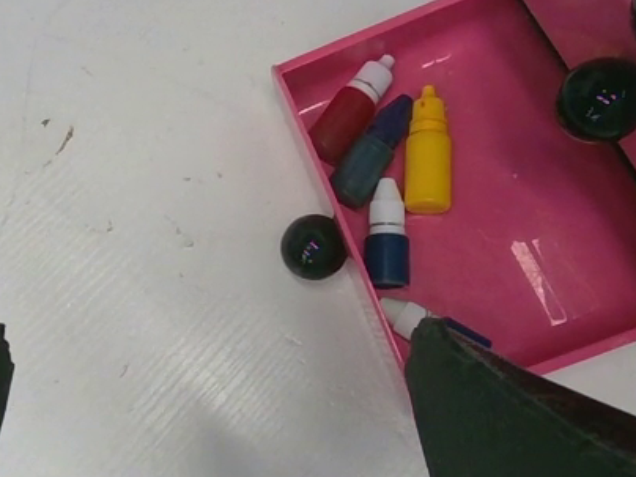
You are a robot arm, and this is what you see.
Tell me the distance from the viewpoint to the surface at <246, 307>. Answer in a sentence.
From the look of it, the surface at <246, 307> is 13.0 inches from the camera.
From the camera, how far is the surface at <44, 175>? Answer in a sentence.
In this image, the depth of the surface at <44, 175> is roughly 13.6 inches.
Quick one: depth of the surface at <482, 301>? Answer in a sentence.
Looking through the camera, the surface at <482, 301> is about 12.8 inches away.
